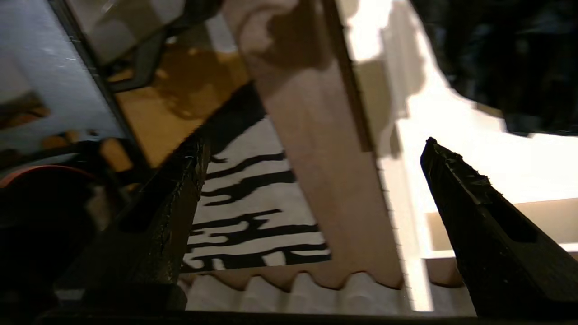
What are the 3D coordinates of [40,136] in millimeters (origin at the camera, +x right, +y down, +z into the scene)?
(-225, -24, 260)

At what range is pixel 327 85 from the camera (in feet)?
2.013

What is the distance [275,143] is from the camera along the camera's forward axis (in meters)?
0.710

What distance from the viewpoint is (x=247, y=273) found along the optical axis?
1.014m

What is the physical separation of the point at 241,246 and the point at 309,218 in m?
0.266

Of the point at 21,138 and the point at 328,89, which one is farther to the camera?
the point at 328,89

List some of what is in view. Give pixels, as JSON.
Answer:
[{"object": "umbrella", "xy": [506, 58]}]

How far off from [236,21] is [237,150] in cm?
29.6

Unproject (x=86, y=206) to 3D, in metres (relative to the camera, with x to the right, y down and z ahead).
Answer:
(-0.175, 0.036, 0.248)

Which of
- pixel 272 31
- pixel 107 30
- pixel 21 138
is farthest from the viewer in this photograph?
pixel 272 31

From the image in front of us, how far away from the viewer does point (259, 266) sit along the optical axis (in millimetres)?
982

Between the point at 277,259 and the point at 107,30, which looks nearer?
the point at 107,30

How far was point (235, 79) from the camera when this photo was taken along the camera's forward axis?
0.646 metres

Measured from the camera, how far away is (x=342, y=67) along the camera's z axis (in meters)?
0.592

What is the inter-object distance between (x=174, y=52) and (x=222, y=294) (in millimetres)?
826

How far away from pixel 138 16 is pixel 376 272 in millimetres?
881

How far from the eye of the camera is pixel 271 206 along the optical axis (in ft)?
2.690

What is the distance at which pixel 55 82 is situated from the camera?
0.775 ft
